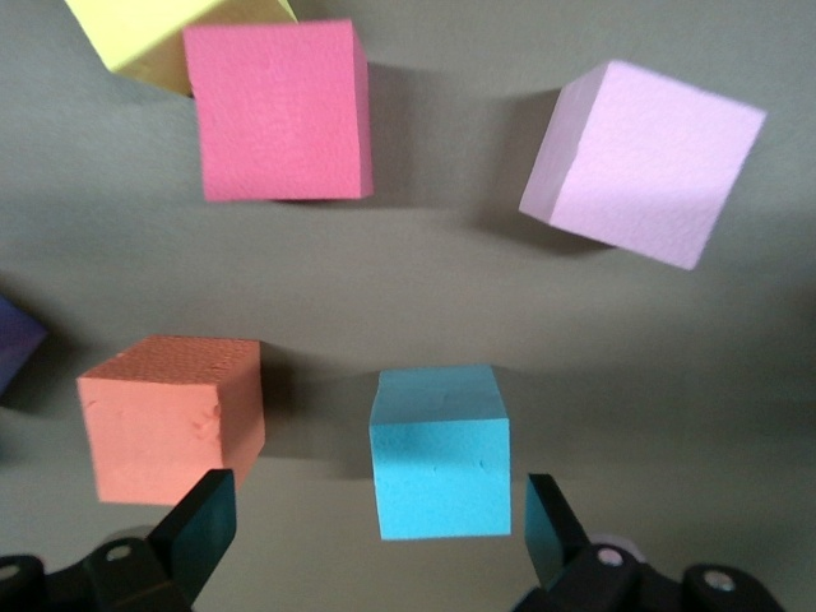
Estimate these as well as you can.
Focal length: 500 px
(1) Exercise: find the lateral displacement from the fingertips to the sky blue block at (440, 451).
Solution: 2.2 centimeters to the right
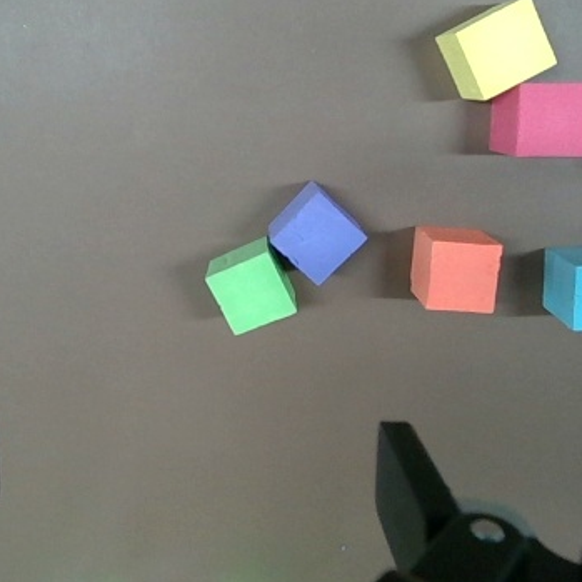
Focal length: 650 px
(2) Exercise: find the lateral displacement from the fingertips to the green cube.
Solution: 2.7 centimeters to the right
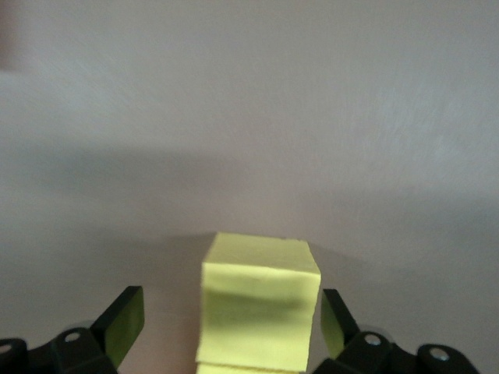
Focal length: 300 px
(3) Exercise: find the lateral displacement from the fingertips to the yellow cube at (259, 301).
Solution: 1.4 centimeters to the right
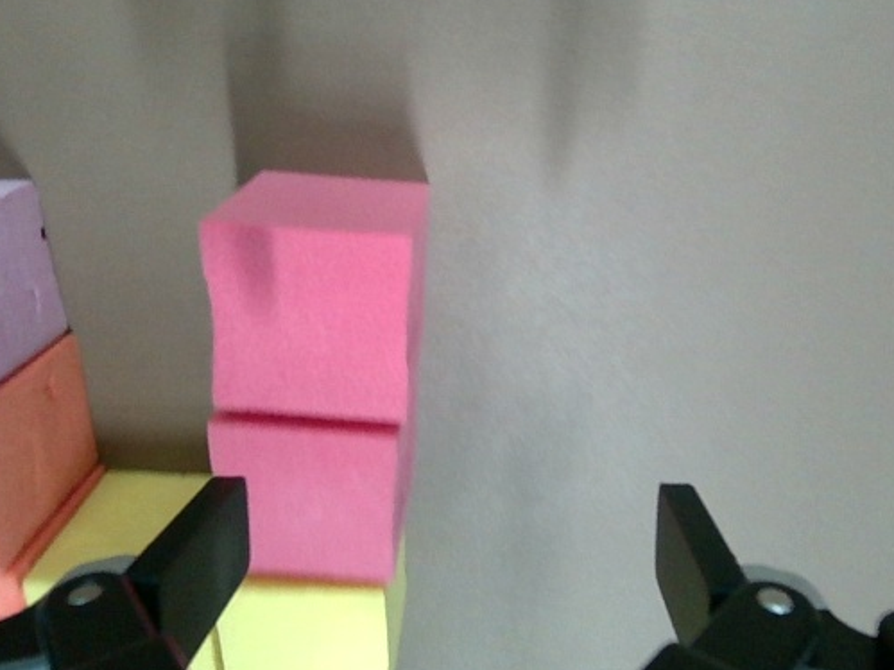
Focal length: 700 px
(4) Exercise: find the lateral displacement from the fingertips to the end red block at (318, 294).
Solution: 3.8 centimeters to the left
